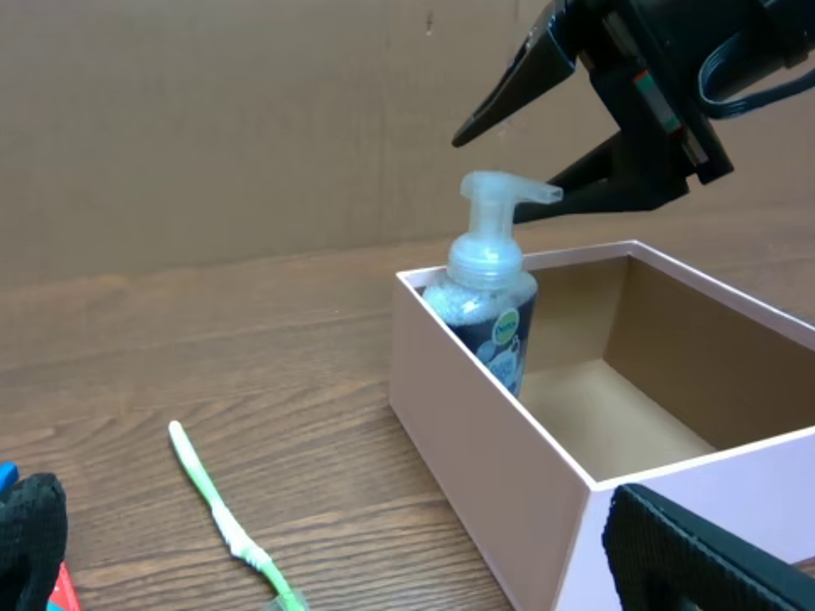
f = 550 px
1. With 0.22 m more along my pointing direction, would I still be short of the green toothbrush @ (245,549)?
No.
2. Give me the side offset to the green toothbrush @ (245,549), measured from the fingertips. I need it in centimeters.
Looks like 4.7 cm to the left.
